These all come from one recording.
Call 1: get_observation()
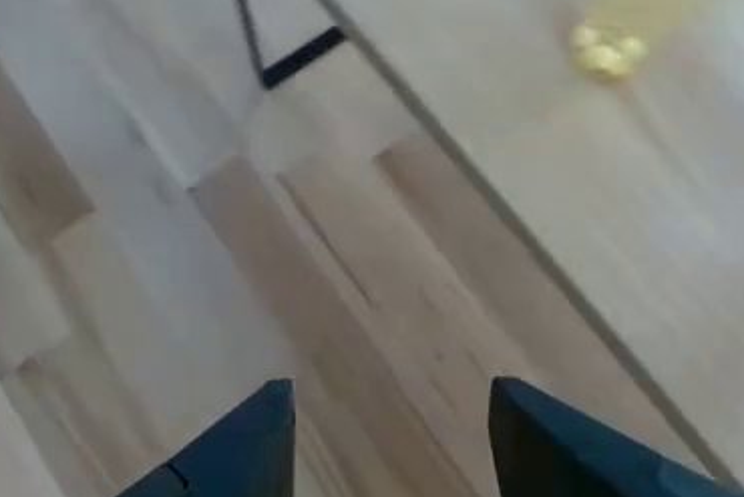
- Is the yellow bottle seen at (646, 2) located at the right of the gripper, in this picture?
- yep
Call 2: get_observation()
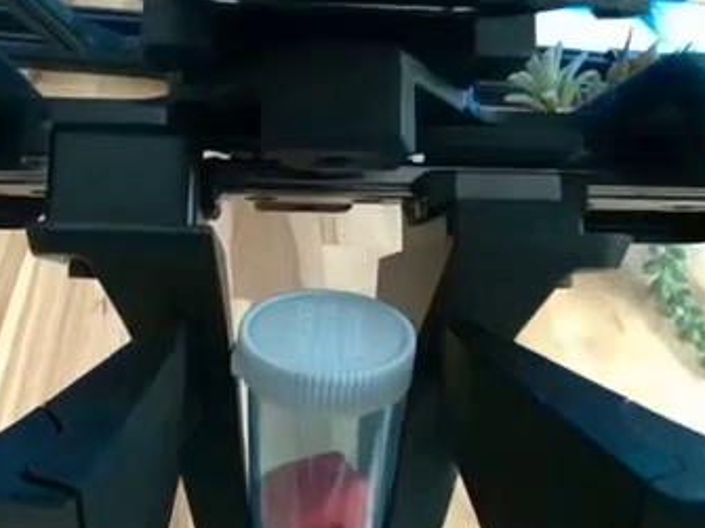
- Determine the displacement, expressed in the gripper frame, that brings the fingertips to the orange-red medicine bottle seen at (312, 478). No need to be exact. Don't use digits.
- left two millimetres, down sixteen millimetres and back thirteen millimetres
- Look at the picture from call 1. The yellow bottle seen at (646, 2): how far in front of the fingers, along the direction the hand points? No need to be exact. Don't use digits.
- one hundred six millimetres
